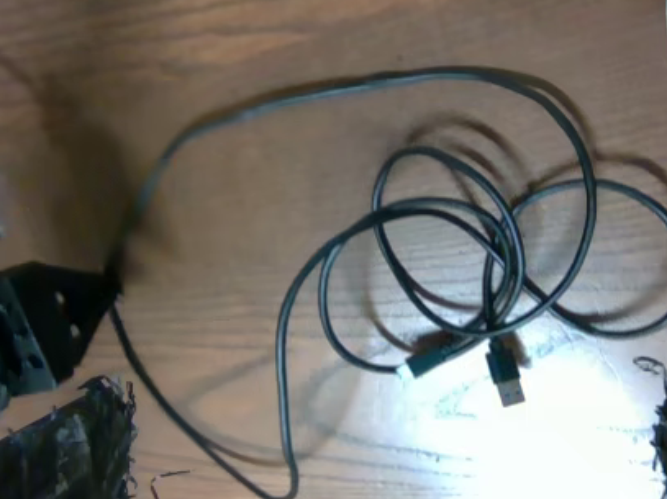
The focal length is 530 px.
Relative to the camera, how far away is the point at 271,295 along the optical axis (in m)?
0.341

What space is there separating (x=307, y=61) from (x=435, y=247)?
0.128m

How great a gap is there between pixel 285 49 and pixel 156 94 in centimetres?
9.4

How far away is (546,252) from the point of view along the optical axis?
0.271m

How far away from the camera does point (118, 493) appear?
0.319ft

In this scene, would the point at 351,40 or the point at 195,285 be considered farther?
the point at 195,285

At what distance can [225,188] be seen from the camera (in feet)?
1.112

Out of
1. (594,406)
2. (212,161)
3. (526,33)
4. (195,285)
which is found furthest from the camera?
(195,285)

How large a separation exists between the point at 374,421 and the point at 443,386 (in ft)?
0.169

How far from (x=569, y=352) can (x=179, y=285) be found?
0.816 ft

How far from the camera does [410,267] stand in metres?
0.301

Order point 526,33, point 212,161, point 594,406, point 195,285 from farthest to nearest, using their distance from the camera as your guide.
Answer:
point 195,285
point 212,161
point 594,406
point 526,33

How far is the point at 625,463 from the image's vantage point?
27.5 cm

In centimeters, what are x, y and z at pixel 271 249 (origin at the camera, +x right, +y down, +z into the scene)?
(-3.7, 0.0, 33.5)

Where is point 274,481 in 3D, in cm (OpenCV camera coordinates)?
(-3.9, 15.9, 37.0)

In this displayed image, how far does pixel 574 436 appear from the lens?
0.283 metres

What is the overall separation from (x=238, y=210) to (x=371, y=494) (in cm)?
20.0

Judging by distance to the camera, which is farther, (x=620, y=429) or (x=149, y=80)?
(x=149, y=80)

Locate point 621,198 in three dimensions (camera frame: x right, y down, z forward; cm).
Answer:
(14.3, -2.5, 25.1)

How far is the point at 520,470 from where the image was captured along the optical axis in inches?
11.78

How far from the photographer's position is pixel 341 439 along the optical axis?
34.2 centimetres

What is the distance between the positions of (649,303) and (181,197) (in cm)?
28.2

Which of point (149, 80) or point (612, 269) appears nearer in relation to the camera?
point (612, 269)
